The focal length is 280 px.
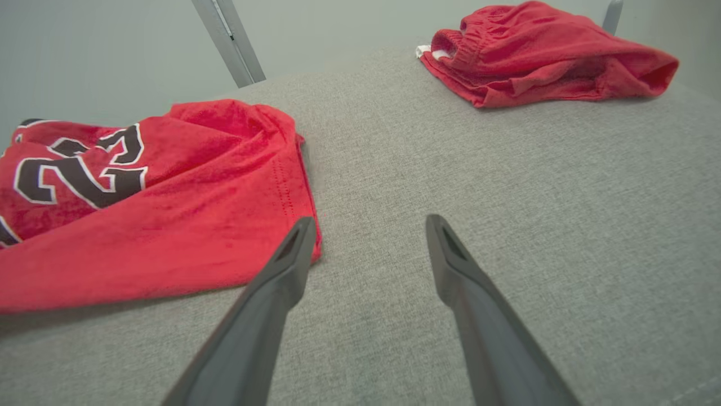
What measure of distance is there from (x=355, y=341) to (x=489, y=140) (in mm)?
161

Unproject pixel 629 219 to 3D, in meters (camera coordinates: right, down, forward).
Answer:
(0.147, 0.010, 0.145)

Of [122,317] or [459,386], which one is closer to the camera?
[459,386]

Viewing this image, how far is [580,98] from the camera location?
213mm

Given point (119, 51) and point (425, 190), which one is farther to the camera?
point (119, 51)

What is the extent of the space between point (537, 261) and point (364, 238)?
0.09 meters

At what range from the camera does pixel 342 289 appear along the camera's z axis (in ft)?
0.49

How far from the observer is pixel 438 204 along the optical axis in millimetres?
171

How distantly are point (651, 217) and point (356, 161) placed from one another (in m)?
0.18

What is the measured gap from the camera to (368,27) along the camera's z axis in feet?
1.92

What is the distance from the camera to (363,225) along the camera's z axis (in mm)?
171

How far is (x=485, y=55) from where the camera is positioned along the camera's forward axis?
21.1 centimetres

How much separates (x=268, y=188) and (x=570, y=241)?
0.583ft

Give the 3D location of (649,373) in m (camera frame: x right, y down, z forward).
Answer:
(0.118, 0.069, 0.104)

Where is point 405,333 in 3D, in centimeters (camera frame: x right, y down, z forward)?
(2.2, 6.3, 13.1)

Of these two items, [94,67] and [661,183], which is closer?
[661,183]

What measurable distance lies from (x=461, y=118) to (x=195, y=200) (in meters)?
0.20

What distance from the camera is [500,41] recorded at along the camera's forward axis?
207 millimetres

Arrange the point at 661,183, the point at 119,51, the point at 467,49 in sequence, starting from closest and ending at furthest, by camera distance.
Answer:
the point at 661,183 < the point at 467,49 < the point at 119,51

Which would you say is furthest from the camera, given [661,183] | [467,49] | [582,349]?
[467,49]

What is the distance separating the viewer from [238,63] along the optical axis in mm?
601

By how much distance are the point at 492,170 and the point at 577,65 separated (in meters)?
0.12

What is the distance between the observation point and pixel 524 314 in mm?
127
